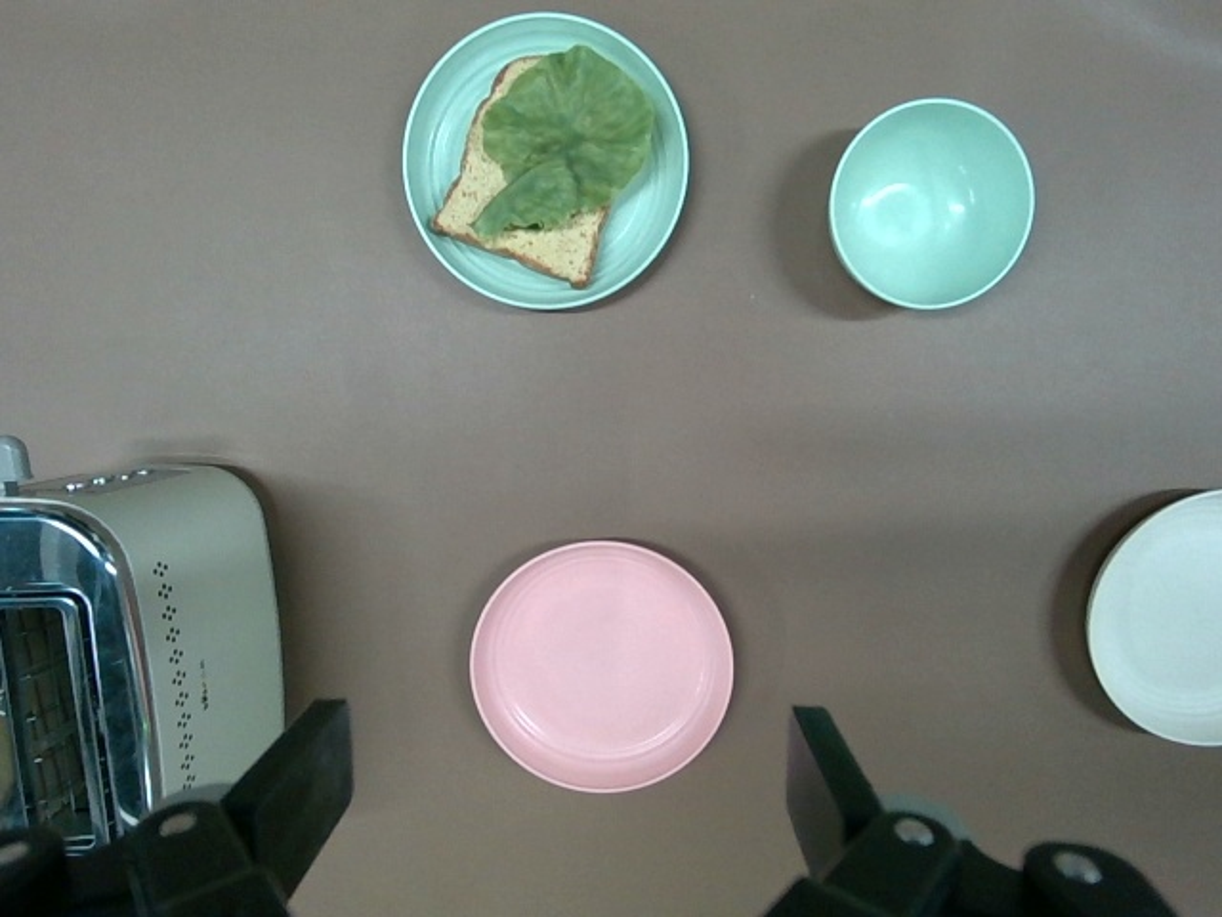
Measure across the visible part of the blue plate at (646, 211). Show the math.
Physical span: about 19.8 cm
Edges: (403, 161), (688, 161)
Span in pixels = 688 - 403 = 285 px
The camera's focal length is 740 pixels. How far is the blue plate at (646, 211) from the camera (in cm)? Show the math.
Depth = focal length * physical span / span in pixels = 740 * 19.8 / 285 = 51.4 cm
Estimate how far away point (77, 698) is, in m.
0.402
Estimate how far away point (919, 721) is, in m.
0.582
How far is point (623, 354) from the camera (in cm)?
54.9
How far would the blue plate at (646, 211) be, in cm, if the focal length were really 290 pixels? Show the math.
Depth = focal length * physical span / span in pixels = 290 * 19.8 / 285 = 20.1 cm
